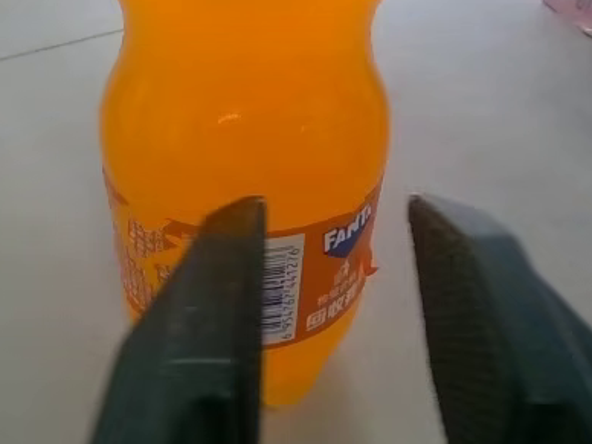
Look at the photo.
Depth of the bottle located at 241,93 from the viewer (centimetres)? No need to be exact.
11 cm.
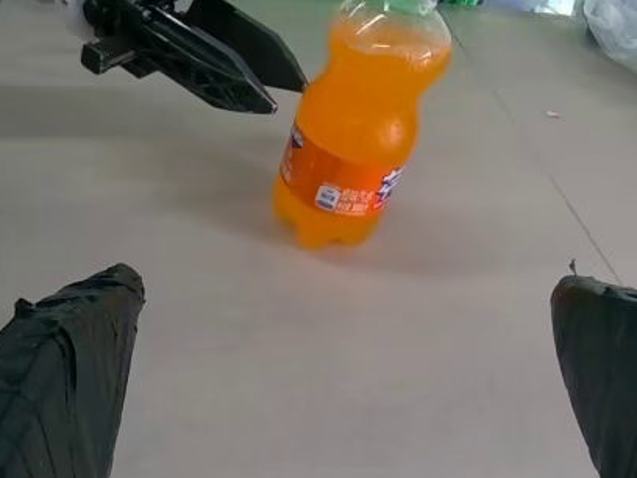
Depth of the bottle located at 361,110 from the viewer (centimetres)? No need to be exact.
27 cm.
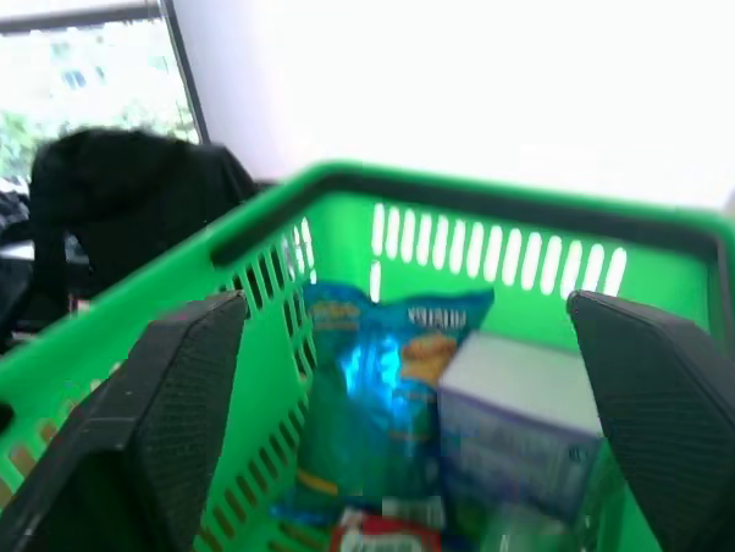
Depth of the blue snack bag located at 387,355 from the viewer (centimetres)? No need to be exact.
32 cm.
